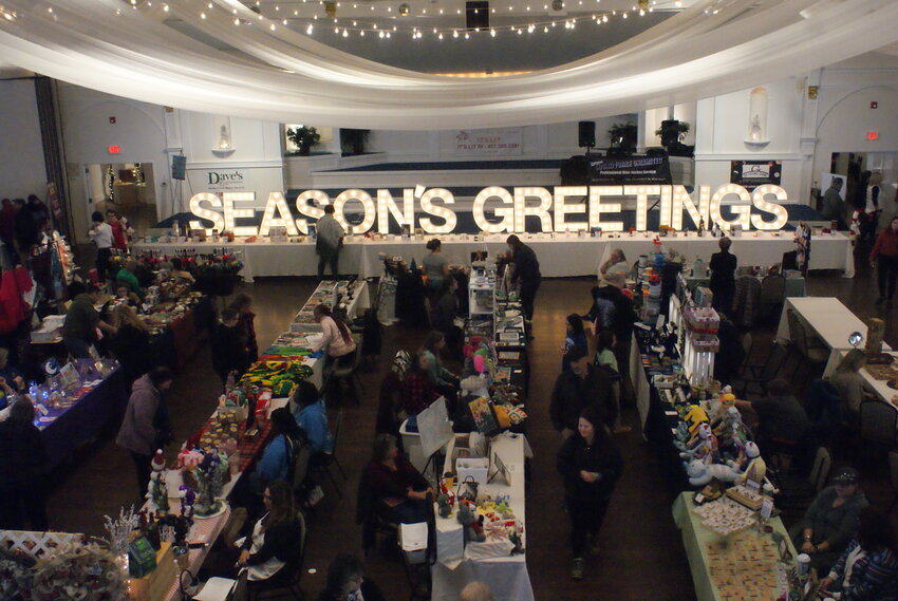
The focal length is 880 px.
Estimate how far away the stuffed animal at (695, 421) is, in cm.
648.4
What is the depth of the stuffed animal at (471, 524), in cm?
528.9
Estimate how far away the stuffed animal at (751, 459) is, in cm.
584.2
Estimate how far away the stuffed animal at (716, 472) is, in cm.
593.8
